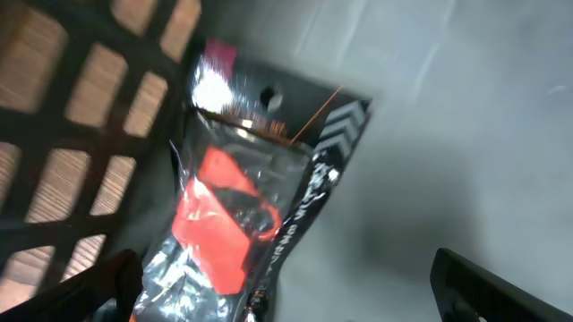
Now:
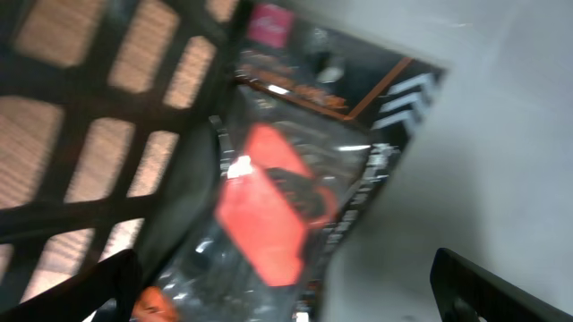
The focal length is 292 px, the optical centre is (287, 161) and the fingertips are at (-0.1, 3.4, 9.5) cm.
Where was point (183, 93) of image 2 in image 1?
[141, 123]
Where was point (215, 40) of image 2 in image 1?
[169, 75]
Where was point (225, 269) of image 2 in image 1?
[179, 279]
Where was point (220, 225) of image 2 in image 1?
[176, 239]
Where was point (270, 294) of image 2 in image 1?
[219, 301]
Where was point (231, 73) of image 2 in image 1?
[184, 104]
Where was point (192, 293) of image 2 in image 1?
[150, 303]
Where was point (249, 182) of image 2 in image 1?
[200, 201]
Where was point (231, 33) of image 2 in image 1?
[183, 69]
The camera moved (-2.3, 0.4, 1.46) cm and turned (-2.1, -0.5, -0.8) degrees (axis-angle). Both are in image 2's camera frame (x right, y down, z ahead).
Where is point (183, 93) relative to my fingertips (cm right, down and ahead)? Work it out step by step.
Match in image 1: (141, 123)
Lens distortion: small
Without the rotation = (141, 123) rotated by (2.1, 0.5, 0.8) degrees = (144, 110)
Parallax in x = 144 − 183 = -39 px
Pixels from centre = 144 − 287 = -143 px
Depth = (focal length × move right − pixels from centre × move ahead) ÷ parallax = (292 × (-2.3) − (-143) × 1.46) ÷ (-39) = (-671.6 − (-208.78)) ÷ (-39) = -462.82 ÷ (-39) = 11.9 cm
Right of the camera = (x − centre x) × depth ÷ focal length = (183 − 287) × 11.9 ÷ 292 = -4.2 cm
Down from the camera = (y − centre y) × depth ÷ focal length = (93 − 161) × 11.9 ÷ 292 = -2.8 cm
Offset = (right, down, depth) − fingertips = (-4.2, -2.8, 11.9) − (-0.1, 3.4, 9.5) = (-4.1, -6.2, 2.4) cm
Between the fingers? no
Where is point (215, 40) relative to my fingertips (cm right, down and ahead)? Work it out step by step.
Match in image 1: (169, 75)
Lens distortion: small
Without the rotation = (169, 75) rotated by (2.1, 0.5, 0.8) degrees = (172, 62)
Parallax in x = 172 − 215 = -43 px
Pixels from centre = 172 − 287 = -115 px
Depth = (focal length × move right − pixels from centre × move ahead) ÷ parallax = (292 × (-2.3) − (-115) × 1.46) ÷ (-43) = (-671.6 − (-167.9)) ÷ (-43) = -503.7 ÷ (-43) = 11.7 cm
Right of the camera = (x − centre x) × depth ÷ focal length = (215 − 287) × 11.7 ÷ 292 = -2.9 cm
Down from the camera = (y − centre y) × depth ÷ focal length = (40 − 161) × 11.7 ÷ 292 = -4.8 cm
Offset = (right, down, depth) − fingertips = (-2.9, -4.8, 11.7) − (-0.1, 3.4, 9.5) = (-2.8, -8.2, 2.2) cm
Between the fingers? no
